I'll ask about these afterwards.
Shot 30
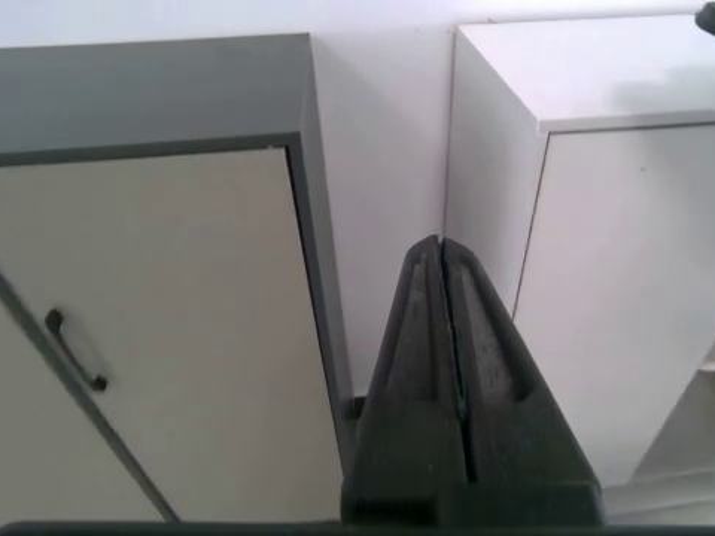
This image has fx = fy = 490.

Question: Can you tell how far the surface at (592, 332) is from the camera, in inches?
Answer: 17.4 inches

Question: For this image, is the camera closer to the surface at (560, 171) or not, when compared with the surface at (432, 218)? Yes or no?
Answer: yes

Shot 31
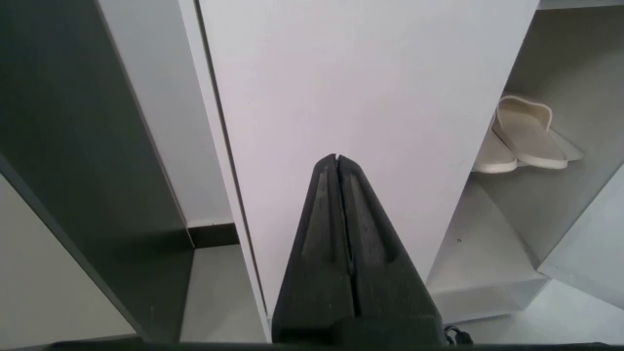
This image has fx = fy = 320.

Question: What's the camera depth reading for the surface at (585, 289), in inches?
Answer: 18.4 inches

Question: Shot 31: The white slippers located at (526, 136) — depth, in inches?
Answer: 16.9 inches

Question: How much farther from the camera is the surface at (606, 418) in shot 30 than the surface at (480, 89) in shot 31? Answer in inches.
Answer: 11.4 inches

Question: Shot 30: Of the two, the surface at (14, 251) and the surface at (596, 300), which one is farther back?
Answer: the surface at (596, 300)

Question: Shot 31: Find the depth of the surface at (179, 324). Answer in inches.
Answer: 22.4 inches

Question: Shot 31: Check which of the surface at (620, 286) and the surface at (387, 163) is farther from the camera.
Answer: the surface at (620, 286)

